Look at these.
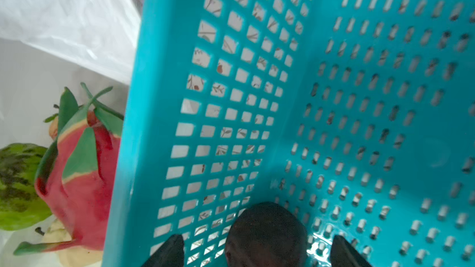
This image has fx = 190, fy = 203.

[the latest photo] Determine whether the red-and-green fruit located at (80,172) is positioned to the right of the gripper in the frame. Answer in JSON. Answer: {"estimate": false}
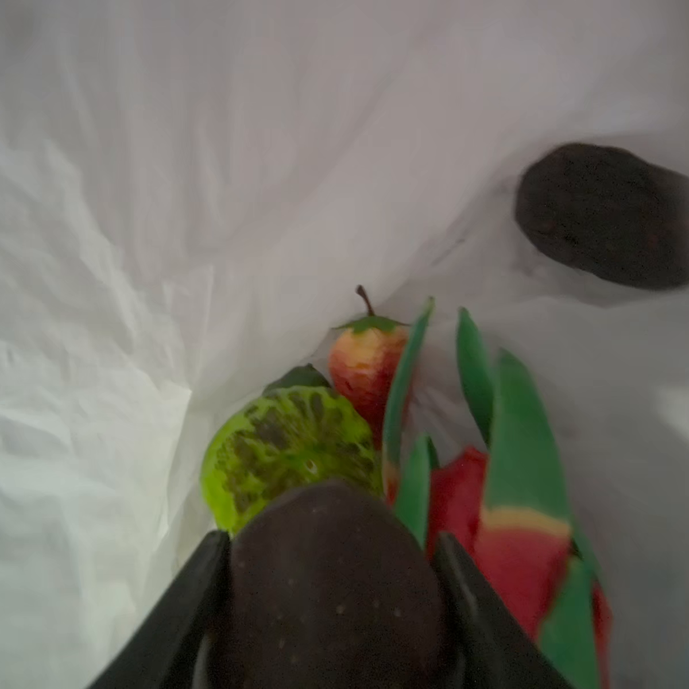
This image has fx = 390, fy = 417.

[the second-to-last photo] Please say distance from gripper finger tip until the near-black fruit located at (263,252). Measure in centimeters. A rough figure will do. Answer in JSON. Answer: {"estimate_cm": 3}
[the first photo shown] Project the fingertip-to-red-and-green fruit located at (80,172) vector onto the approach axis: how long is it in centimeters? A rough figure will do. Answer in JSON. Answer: {"estimate_cm": 6}
